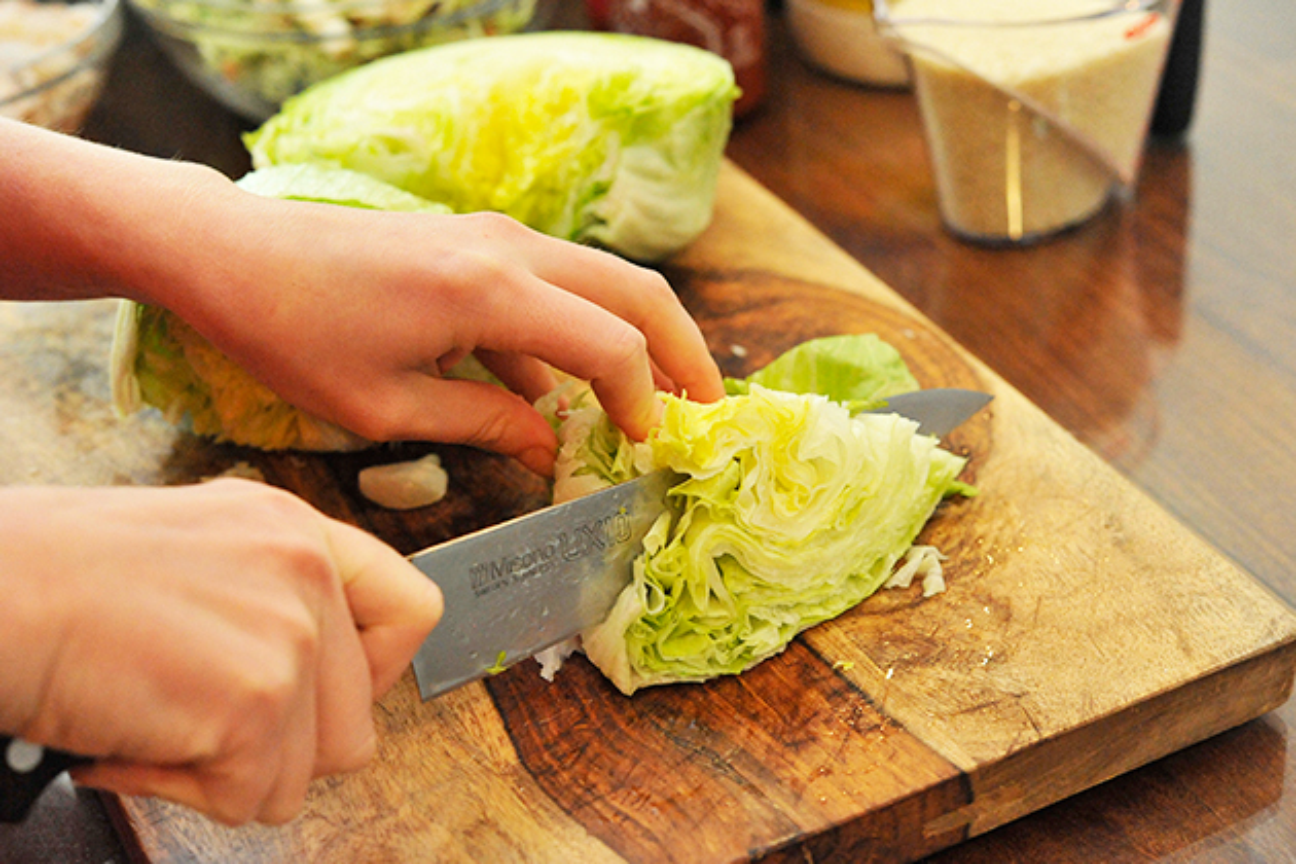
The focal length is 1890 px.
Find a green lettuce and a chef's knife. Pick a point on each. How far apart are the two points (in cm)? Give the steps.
Green lettuce: pixel (533, 132), depth ≈ 74.8 cm
Chef's knife: pixel (572, 562), depth ≈ 58.8 cm
Difference in the image plane ≈ 16.1 cm
Depth difference = 74.8 − 58.8 = 16.0 cm
Total distance = √(difference in the image plane² + depth difference²) = √(16.1² + 16.0²) = 22.7 cm
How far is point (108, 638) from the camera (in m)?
0.457
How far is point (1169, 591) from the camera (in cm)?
60.5
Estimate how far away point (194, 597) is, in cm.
46.8
